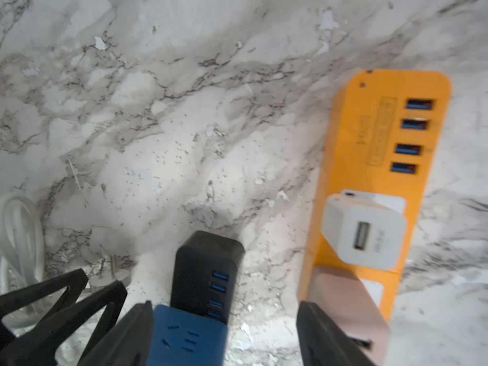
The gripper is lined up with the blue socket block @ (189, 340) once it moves 2 cm left and 6 cm down.
